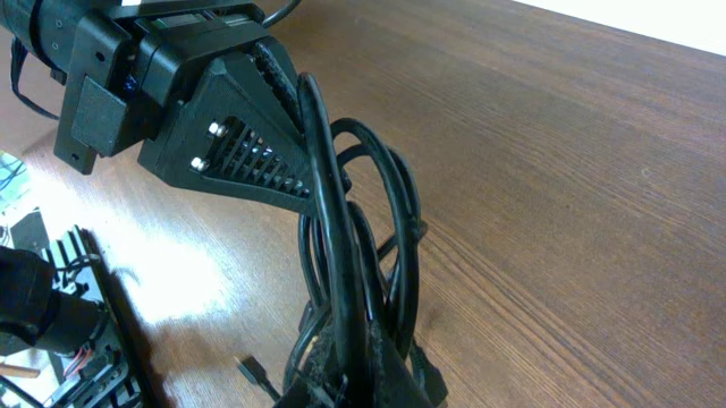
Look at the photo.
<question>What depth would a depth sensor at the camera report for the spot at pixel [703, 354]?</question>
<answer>0.297 metres or so.</answer>
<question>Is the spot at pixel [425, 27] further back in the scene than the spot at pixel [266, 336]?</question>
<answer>Yes</answer>
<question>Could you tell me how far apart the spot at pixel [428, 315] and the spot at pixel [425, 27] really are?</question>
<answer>Looks like 0.477 metres.</answer>
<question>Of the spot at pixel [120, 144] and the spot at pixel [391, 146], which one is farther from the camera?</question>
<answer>The spot at pixel [391, 146], by depth.</answer>
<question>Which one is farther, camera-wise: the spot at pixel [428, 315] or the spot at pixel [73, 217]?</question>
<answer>The more distant is the spot at pixel [73, 217].</answer>
